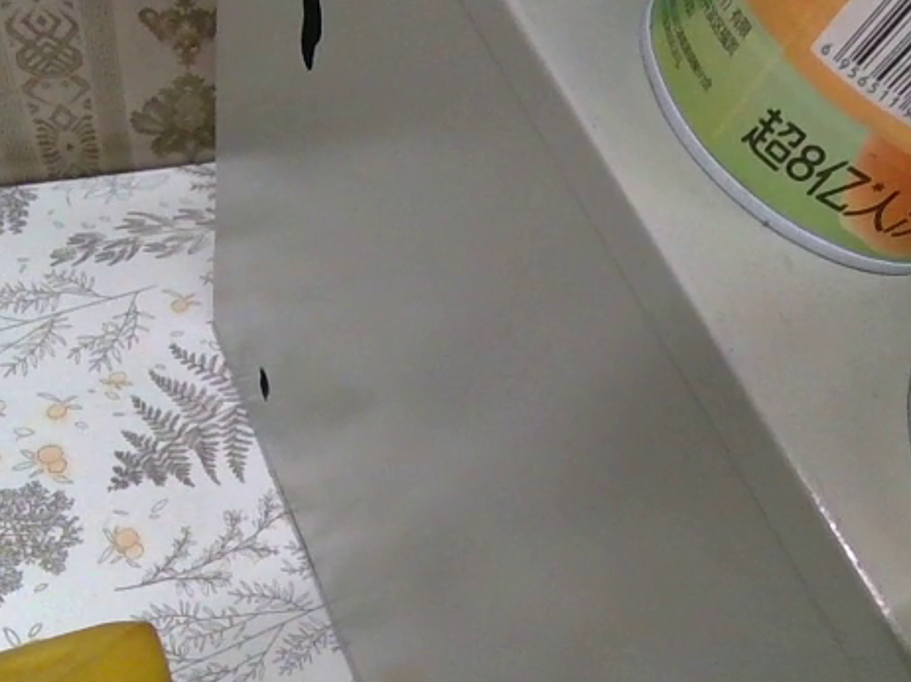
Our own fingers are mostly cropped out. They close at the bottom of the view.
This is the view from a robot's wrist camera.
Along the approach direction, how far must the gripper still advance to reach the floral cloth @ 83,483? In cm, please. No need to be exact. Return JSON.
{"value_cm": 26}
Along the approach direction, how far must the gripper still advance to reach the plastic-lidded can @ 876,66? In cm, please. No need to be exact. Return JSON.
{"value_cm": 4}
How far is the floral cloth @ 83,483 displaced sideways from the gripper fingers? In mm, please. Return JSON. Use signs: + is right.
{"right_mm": -234}
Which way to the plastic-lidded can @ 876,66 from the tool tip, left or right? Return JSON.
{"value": "right"}
